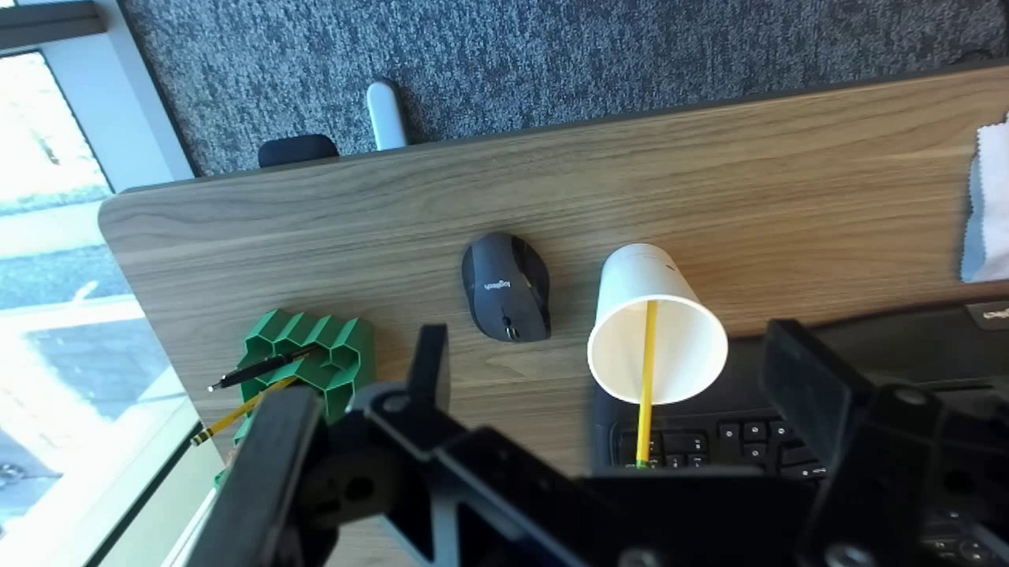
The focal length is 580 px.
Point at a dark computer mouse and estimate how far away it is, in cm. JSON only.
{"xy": [506, 278], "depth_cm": 45.3}
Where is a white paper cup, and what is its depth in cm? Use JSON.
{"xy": [642, 278], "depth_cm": 40.1}
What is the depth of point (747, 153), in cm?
42.5
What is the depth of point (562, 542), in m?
0.07
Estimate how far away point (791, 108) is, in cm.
40.9
